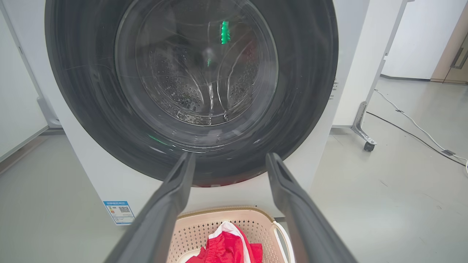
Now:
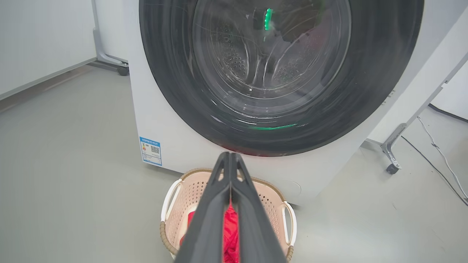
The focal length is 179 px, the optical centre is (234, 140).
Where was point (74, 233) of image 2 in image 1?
out of view
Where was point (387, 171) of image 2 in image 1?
[365, 149]
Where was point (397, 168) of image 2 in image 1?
[373, 145]
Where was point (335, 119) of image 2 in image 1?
[292, 125]
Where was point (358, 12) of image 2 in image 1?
[276, 22]
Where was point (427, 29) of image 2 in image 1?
[345, 19]
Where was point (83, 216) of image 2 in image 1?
out of view
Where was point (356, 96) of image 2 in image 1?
[303, 99]
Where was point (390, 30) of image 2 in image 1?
[310, 30]
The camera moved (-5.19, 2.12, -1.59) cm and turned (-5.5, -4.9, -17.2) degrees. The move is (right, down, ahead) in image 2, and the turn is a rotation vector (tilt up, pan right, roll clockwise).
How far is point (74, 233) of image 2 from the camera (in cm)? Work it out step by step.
Same point in image 1: out of view, so can't triangulate
Estimated depth: about 36.5 cm
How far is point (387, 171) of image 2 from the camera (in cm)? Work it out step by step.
Same point in image 1: (365, 149)
Lens distortion: too large to triangulate
Estimated depth: about 88.4 cm
